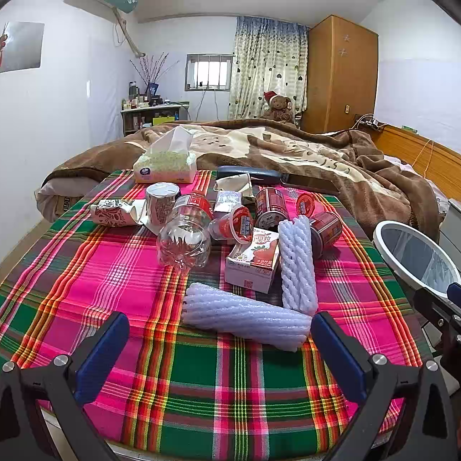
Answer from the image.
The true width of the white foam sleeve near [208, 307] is 3 cm.
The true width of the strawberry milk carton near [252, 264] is 5 cm.
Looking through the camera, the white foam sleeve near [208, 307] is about 18 cm away.
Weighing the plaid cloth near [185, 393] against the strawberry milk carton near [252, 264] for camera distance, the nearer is the plaid cloth.
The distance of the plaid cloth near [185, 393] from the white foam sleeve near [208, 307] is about 7 cm.
